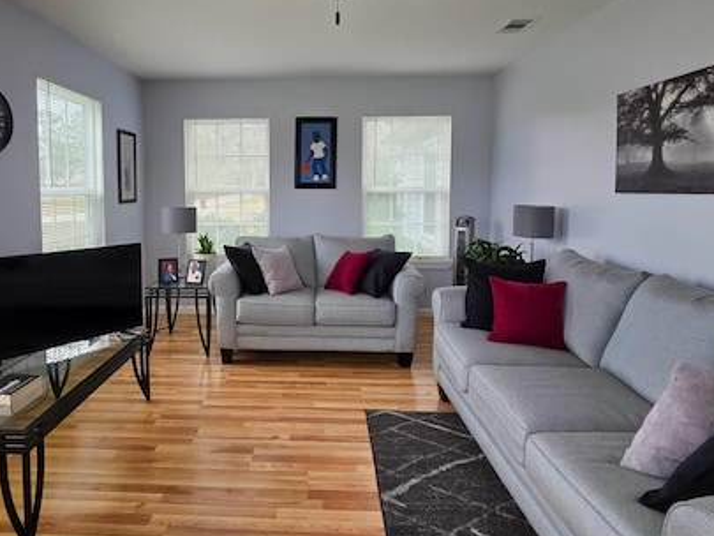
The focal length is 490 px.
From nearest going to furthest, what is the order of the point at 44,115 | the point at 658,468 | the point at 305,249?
the point at 658,468 < the point at 44,115 < the point at 305,249

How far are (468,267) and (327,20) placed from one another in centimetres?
188

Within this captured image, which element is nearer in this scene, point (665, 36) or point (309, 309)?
point (665, 36)

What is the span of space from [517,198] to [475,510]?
3074 mm

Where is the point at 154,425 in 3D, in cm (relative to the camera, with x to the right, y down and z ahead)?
(-116, 89, 277)

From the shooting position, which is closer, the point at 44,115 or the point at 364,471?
the point at 364,471

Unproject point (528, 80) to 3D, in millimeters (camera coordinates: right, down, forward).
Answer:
(1452, -1651, 4407)

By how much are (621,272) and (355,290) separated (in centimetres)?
185

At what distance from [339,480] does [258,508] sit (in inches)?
16.5

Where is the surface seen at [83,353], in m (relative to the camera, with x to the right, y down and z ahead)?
(-1.47, 0.46, 2.51)

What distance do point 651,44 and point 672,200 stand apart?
86 centimetres

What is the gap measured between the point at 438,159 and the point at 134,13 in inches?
133

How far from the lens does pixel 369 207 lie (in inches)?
208

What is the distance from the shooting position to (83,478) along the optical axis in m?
2.25

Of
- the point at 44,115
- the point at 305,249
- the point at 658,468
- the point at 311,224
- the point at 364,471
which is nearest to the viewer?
the point at 658,468

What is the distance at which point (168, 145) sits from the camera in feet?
16.2

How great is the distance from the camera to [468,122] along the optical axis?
521cm

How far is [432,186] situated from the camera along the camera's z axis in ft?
17.5

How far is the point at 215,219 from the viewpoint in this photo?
5.17 meters

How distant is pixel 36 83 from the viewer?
284 centimetres

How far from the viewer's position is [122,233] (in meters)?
4.42

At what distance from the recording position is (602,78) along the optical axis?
3.33 meters

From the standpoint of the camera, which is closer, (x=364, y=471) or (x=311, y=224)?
(x=364, y=471)
